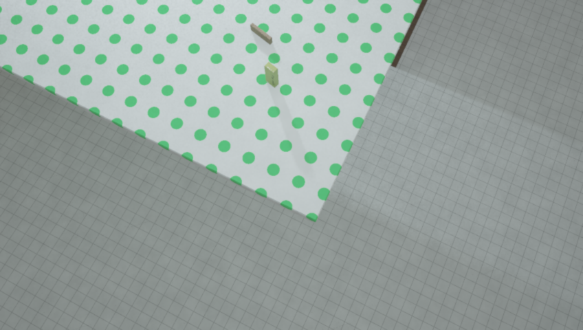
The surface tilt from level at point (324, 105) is 0 degrees.
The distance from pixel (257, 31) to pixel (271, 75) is 122 mm.
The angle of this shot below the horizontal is 74 degrees.
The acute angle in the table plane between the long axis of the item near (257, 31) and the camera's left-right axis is 41 degrees.
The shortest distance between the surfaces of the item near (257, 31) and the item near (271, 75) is 71 mm.
